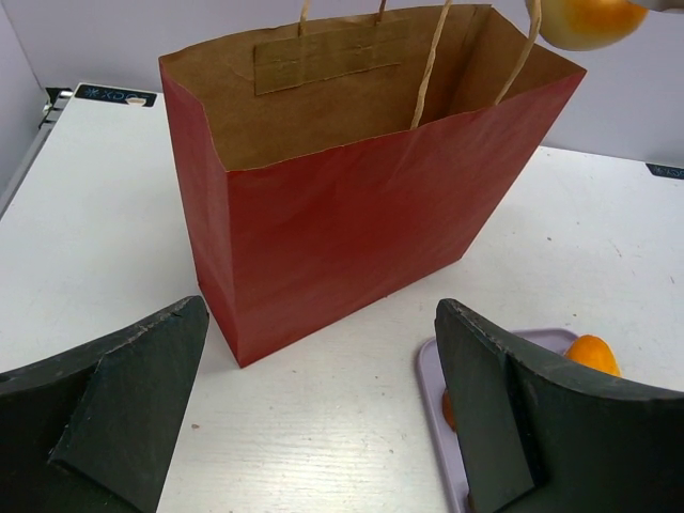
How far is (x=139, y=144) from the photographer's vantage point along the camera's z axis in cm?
57.4

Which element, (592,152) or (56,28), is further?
(592,152)

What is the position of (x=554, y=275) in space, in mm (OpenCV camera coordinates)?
(302, 20, 571)

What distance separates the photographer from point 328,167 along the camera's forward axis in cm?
24.5

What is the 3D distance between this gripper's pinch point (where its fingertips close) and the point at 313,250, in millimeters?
167

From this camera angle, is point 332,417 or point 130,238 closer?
point 332,417

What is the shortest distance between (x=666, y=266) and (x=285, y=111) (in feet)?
2.021

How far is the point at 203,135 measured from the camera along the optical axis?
9.64 inches

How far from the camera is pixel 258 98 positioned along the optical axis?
33.3 cm

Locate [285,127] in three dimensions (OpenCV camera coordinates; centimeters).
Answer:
(-4.3, -11.8, 37.3)

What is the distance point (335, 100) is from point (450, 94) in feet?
0.499

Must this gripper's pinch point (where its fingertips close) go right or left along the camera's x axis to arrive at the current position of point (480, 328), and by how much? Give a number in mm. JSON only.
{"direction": "right", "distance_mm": 44}

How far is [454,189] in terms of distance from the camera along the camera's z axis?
0.370 m

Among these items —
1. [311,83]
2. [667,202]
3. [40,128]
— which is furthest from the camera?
[667,202]

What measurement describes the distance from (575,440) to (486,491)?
0.151ft

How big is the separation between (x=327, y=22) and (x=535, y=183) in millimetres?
495

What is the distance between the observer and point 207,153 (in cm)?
24.5

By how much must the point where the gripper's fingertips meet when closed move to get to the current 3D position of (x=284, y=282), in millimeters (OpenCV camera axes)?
(-33, 0, 179)

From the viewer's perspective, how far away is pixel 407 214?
0.356 m

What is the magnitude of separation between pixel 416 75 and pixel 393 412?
34.0 cm

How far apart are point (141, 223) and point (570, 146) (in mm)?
723

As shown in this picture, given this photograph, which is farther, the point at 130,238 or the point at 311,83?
the point at 130,238

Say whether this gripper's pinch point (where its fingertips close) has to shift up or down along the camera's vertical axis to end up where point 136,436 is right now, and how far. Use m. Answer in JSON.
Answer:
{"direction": "down", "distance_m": 0.025}

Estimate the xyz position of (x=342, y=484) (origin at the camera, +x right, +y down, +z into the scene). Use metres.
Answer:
(0.008, 0.203, 0.378)

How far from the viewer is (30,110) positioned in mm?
586

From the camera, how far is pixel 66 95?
61.7 cm

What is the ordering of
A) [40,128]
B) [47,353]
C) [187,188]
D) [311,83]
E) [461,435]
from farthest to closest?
1. [40,128]
2. [47,353]
3. [311,83]
4. [187,188]
5. [461,435]
